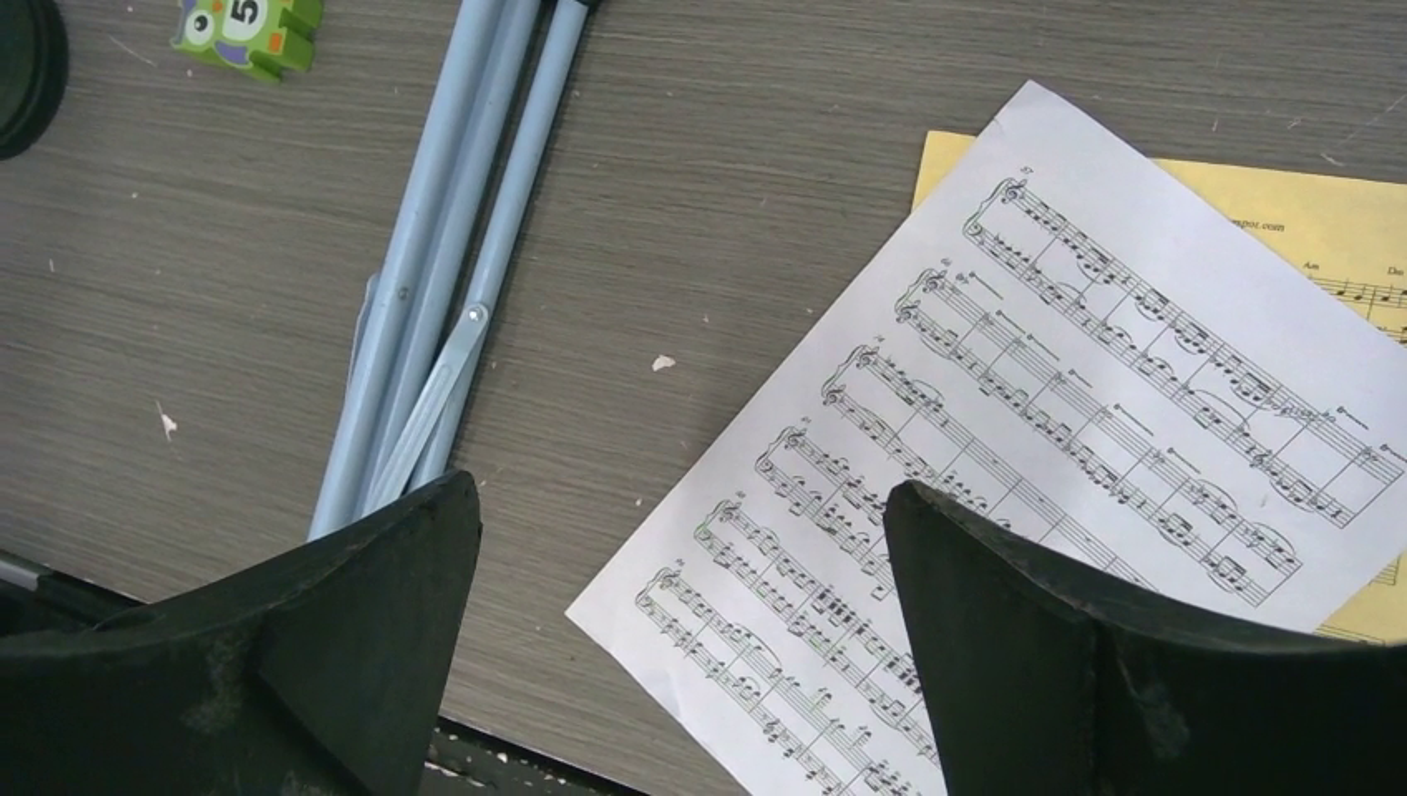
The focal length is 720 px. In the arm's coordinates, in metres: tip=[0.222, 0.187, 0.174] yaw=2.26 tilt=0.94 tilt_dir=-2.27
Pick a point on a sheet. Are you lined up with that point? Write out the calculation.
Sheet: pixel (1072, 360)
Spot straight below the gripper: (779, 464)
Error right in the image ≈ 0.115 m
Error up in the image ≈ 0.041 m
Image right, in the arm's axes = (cos(yaw), sin(yaw)) = (cos(2.26), sin(2.26)) = (-0.636, 0.772)
Image up, in the arm's axes = (-sin(yaw), cos(yaw)) = (-0.772, -0.636)
Move = error right × image right + error up × image up = 0.115 × (-0.636, 0.772) + 0.041 × (-0.772, -0.636) = (-0.105, 0.063) m
New position = tip + move = (0.222, 0.187) + (-0.105, 0.063) = (0.117, 0.250) m
Length of the move = √((-0.105)² + 0.063²) = 0.122 m
Lined up (within 0.02 m)? 0.122 ≥ 0.02, so no
